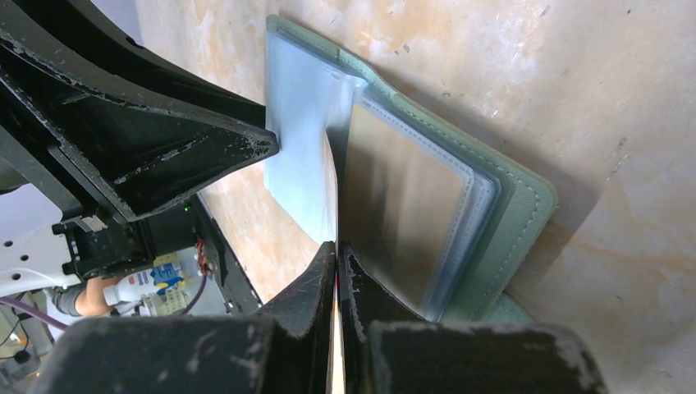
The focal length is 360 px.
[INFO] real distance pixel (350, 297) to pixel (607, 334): 6.4 cm
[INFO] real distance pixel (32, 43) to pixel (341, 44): 11.5 cm
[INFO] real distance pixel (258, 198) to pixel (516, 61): 22.7 cm
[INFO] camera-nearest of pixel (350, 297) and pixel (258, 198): Pixel (350, 297)
